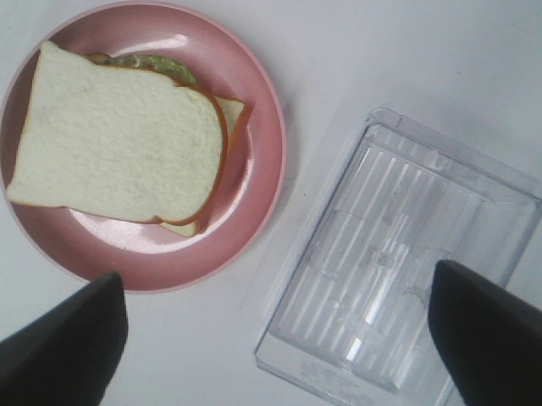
So how far away from us is the plate at x=255, y=212 in this picture? I need it in centimeters. Answer: 31.1
From the camera's point of view, is the spot at x=331, y=83 more than 55 cm away? True or false? Answer: false
How far would I have to move to get from the plate at x=255, y=212 to the spot at x=467, y=346 in a straight line? I need it in centimeters. Answer: 22.0
